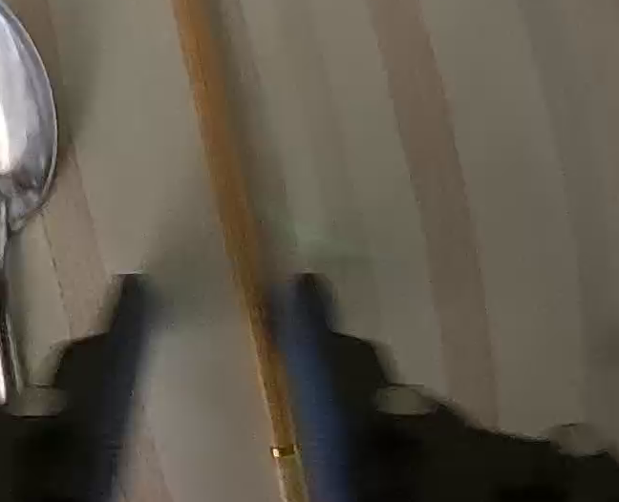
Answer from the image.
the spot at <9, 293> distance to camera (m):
0.123
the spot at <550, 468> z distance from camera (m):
0.077
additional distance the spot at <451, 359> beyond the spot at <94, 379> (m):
0.054
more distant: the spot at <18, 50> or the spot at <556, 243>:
spot at <556, 243>
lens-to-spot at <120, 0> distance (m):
0.118
